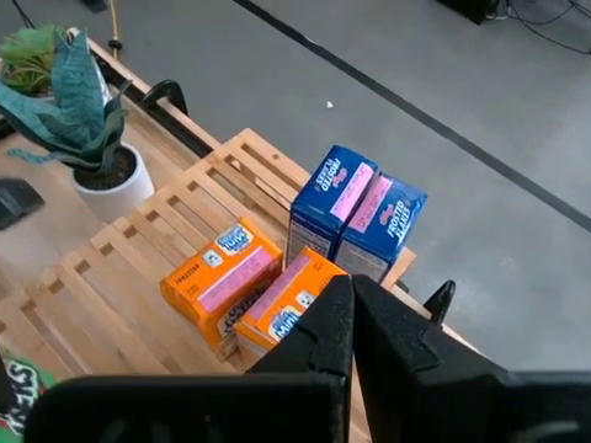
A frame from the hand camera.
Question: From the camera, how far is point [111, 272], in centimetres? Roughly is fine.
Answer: 39 centimetres.

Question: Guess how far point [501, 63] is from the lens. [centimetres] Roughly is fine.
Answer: 224 centimetres.

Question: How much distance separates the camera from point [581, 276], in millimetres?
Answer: 1552 millimetres.

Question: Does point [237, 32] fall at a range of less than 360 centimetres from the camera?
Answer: Yes.

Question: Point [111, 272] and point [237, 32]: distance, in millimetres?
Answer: 2124 millimetres.

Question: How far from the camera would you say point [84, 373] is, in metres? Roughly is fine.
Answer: 0.34 metres.

